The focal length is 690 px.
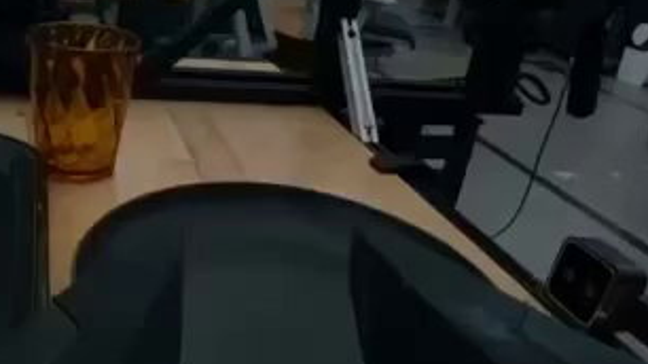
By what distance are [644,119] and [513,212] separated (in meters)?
1.928

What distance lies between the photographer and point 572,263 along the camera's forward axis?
0.468m

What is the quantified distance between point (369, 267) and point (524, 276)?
17.46 inches

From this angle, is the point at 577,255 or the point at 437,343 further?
the point at 577,255

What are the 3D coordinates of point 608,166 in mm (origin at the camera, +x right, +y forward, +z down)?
(1274, 3348, -80)

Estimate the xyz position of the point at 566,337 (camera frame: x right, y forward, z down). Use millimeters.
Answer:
(24, 75, 16)

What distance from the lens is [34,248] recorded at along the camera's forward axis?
408mm

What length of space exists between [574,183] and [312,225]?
277.5 cm

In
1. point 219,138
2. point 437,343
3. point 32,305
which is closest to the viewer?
point 437,343

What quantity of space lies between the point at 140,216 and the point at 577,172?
2990mm

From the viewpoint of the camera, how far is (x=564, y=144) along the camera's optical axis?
3505 millimetres

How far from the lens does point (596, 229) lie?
105.16 inches

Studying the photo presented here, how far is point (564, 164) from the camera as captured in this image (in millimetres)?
3276

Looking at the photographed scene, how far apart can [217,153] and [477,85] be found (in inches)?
16.15

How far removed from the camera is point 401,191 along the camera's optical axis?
636 mm

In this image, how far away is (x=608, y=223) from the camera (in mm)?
2720

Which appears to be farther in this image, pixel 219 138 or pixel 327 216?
pixel 219 138

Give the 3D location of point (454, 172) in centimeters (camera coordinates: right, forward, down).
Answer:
(16.3, 92.1, -1.4)

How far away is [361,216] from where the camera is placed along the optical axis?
1.646 feet

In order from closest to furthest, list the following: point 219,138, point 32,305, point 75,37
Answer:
point 32,305
point 75,37
point 219,138

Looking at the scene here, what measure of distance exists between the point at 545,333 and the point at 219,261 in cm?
38.6

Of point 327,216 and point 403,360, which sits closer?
point 403,360

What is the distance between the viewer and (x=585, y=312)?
1.498 ft
